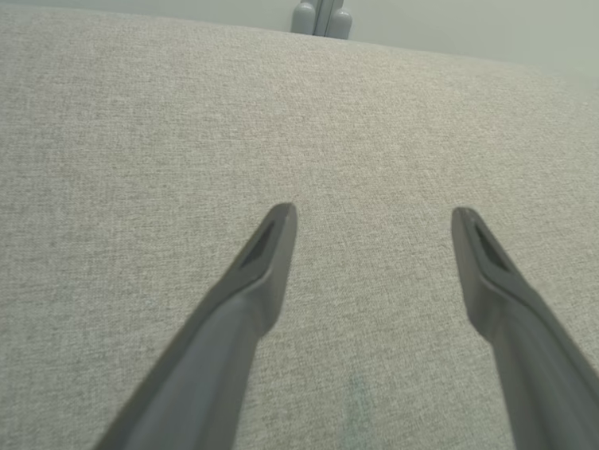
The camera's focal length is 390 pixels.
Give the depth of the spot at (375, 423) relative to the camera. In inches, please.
That's 6.3 in.
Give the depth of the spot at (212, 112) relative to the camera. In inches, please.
That's 9.7 in.
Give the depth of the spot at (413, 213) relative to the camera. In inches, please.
That's 8.8 in.
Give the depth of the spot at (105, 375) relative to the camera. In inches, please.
That's 6.1 in.
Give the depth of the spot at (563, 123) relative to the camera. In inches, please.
That's 13.2 in.
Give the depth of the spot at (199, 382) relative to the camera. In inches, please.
That's 2.6 in.
